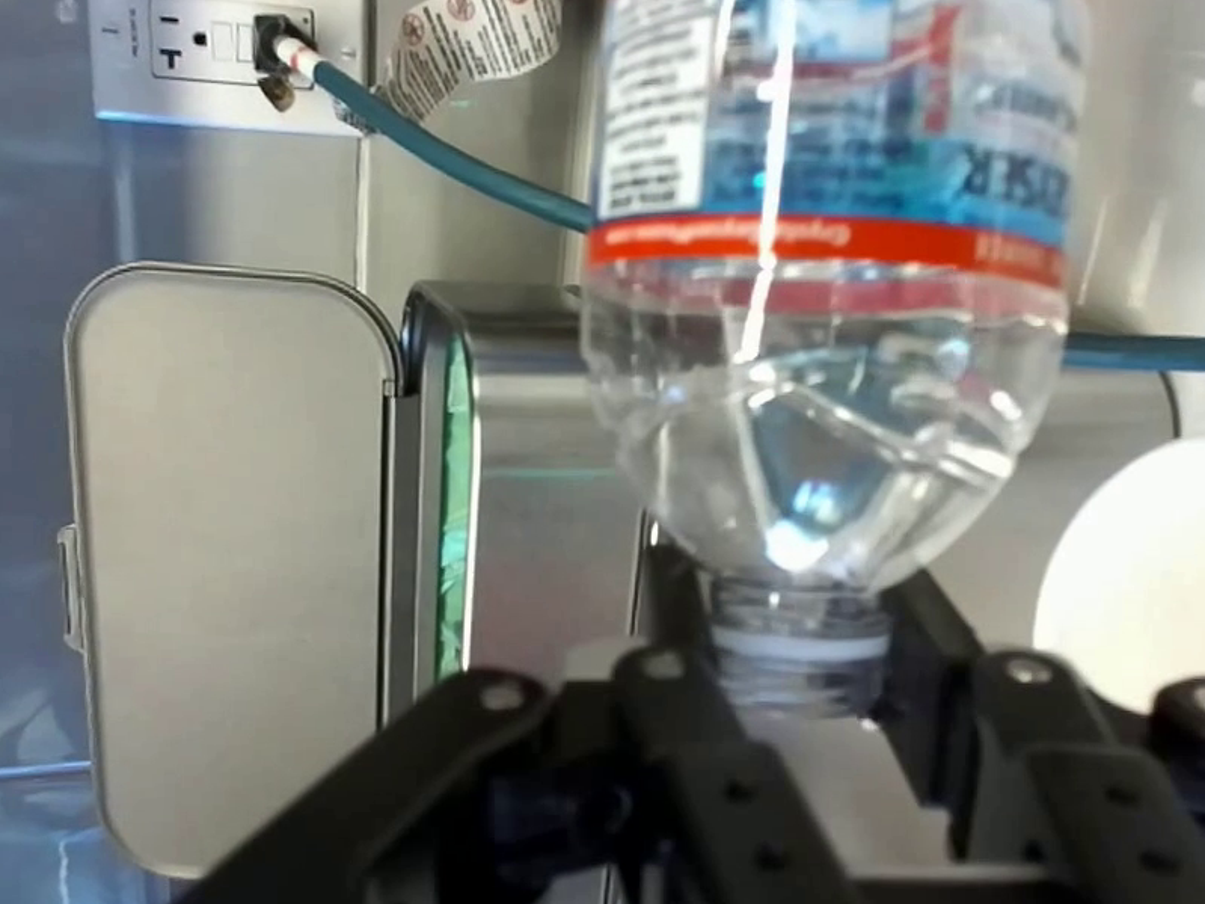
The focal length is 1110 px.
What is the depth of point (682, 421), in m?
0.15
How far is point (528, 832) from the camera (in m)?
0.12
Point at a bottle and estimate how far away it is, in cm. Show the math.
Pixel: (825, 320)
Endpoints: (587, 301), (1064, 337)
Size in pixels = √((1064 − 587)² + (337 − 301)²) = 478 px
True size ≈ 6.3 cm
Depth = focal length × true size / size in pixels = 1110 × 6.3 / 478 = 14.6 cm
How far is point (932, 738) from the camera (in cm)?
13.8
